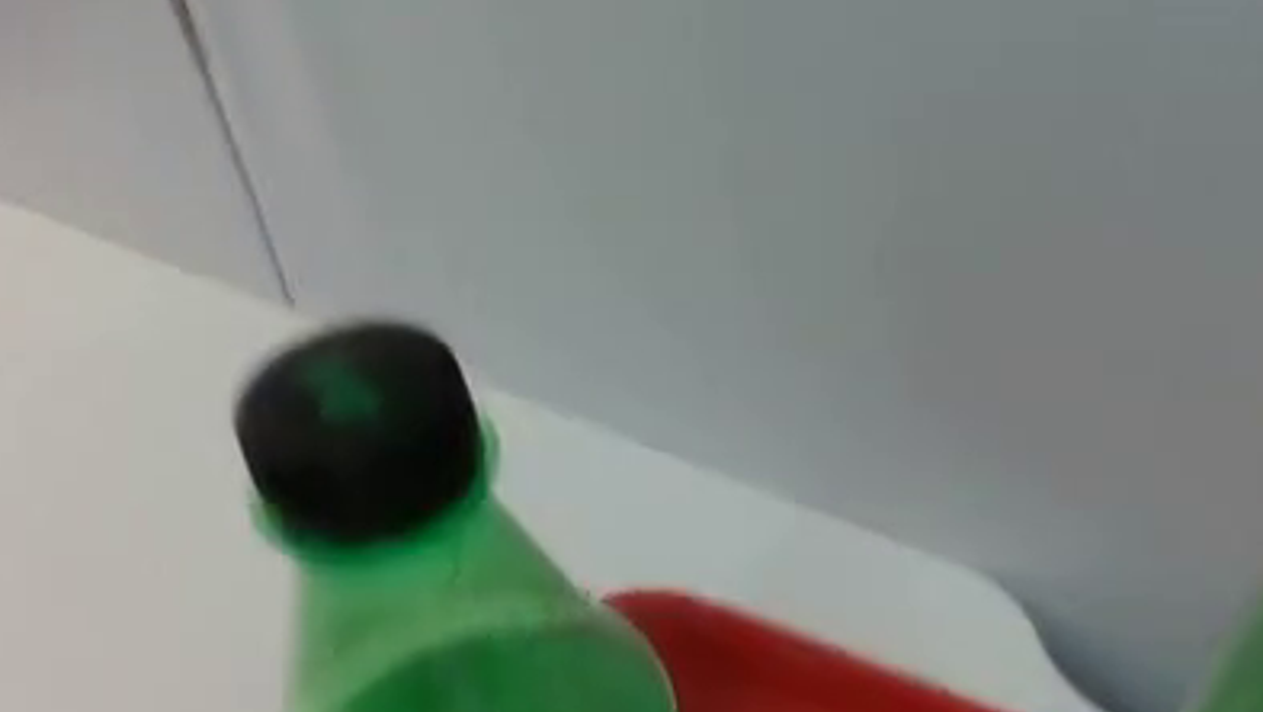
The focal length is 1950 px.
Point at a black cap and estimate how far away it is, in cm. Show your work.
Pixel: (357, 424)
Edges: (250, 476), (469, 393)
Size in the image = √((469 − 250)² + (476 − 393)²) = 234 px
Physical size ≈ 2.9 cm
Distance = focal length × physical size / size in the image = 1950 × 2.9 / 234 = 24.2 cm
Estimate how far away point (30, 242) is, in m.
0.716
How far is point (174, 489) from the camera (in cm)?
60.8
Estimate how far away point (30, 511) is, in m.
0.606
